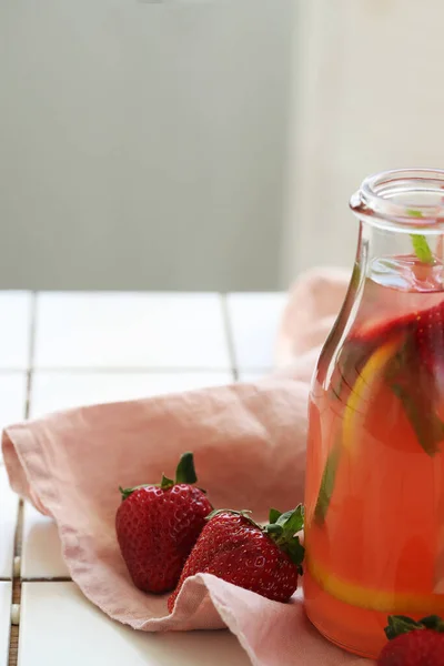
the lemon slice in drink near (x=352, y=422) distance from lens = 495 mm.
the strawberry green stem near (x=288, y=533) distance from lens = 531 mm.
the mint leaf near (x=328, y=483) distance from lens = 507 mm.
the red strawberry near (x=161, y=527) distance from lens = 552 mm.
the spot at (x=260, y=440) distance from lens = 609 mm.
